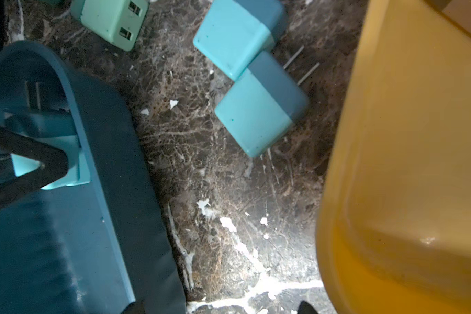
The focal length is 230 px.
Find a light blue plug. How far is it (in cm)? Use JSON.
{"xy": [244, 24], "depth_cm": 13.4}
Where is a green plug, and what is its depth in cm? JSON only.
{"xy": [109, 5], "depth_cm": 16.8}
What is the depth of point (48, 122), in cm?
14.7
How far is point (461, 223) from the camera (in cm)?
12.8
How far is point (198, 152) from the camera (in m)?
0.184
